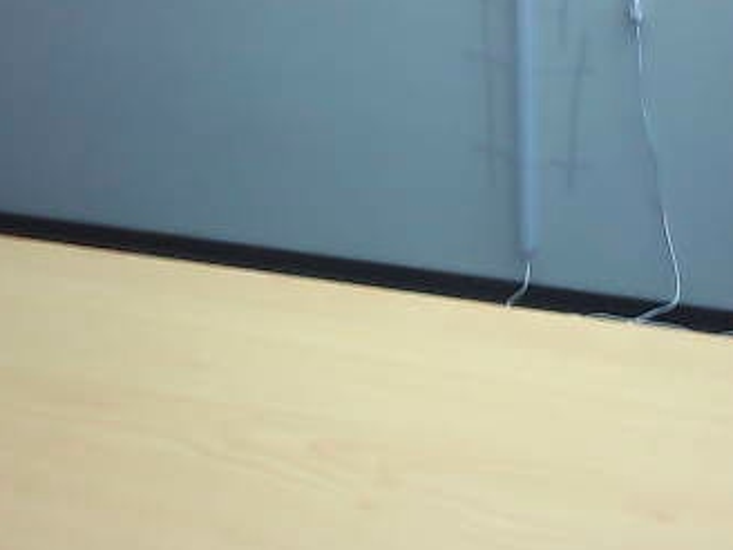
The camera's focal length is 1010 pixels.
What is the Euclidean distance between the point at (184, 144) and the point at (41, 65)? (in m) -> About 0.38 metres
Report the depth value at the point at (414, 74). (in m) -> About 2.11 metres
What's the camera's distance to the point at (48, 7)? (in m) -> About 2.36 metres
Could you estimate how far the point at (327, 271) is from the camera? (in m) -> About 2.44 metres
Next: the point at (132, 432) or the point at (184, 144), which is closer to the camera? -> The point at (132, 432)
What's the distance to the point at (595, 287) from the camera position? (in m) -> About 2.19 metres
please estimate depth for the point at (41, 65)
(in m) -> About 2.46 metres
